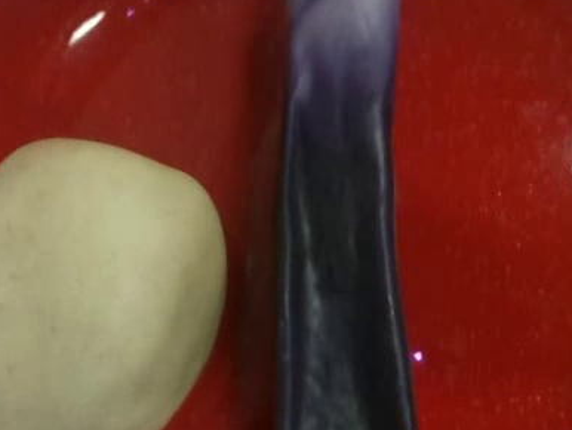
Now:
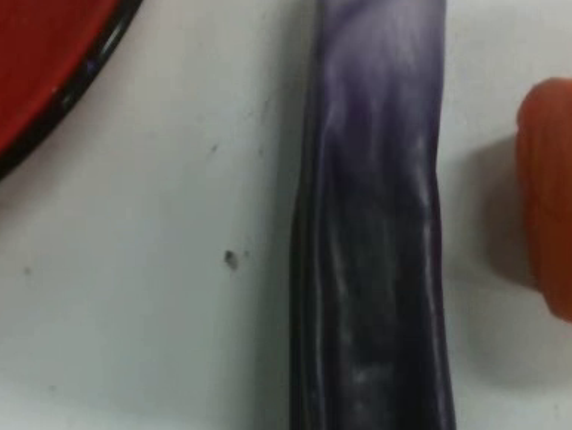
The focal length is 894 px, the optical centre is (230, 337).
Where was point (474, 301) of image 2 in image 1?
out of view
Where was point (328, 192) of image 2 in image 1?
moved
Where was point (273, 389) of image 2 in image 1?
out of view
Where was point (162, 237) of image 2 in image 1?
out of view
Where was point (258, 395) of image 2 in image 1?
out of view
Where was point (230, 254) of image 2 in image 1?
out of view
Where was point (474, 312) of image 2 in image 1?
out of view
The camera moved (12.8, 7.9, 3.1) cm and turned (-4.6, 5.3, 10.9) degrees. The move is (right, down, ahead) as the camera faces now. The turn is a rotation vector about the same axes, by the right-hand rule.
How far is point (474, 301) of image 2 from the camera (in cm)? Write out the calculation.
Match in image 1: out of view, so can't triangulate
Estimated depth ≈ 21.5 cm
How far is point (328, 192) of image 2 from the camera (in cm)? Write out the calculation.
Match in image 1: it moved, so can't triangulate
Estimated depth ≈ 18.2 cm
